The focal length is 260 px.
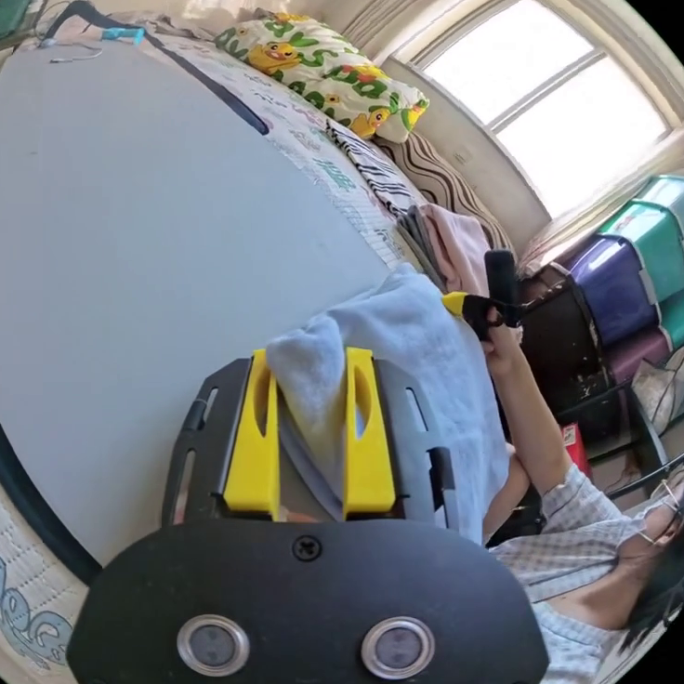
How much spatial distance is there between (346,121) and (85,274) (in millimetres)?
1145

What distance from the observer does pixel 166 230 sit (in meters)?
0.160

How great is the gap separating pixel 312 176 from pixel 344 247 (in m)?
0.196

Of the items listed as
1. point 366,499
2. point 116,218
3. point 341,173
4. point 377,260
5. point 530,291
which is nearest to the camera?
point 366,499

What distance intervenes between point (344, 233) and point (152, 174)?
23.9 centimetres

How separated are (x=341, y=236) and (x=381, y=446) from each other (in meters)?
0.298

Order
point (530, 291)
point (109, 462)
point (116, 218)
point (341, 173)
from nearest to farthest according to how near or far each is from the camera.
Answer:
1. point (109, 462)
2. point (116, 218)
3. point (341, 173)
4. point (530, 291)

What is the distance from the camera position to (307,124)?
21.90 inches

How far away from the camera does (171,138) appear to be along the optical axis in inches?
7.97

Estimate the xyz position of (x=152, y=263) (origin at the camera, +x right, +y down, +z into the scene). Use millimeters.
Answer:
(-128, -54, 143)

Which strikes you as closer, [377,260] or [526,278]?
[377,260]

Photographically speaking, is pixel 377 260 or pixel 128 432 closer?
pixel 128 432

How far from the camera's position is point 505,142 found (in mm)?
1220

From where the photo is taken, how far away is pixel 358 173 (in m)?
0.563

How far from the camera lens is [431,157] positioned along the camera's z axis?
1.132m

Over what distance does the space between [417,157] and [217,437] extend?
1.500 metres

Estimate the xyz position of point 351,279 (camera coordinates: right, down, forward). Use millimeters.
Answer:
(12, -70, 285)

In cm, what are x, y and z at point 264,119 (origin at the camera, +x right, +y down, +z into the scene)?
(-14.9, -47.1, 41.2)

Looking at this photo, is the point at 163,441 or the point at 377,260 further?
the point at 377,260

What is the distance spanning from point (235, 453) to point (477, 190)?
1778 millimetres

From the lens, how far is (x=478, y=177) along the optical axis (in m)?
1.275

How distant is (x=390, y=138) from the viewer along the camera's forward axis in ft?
3.442

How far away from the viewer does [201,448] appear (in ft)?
0.223
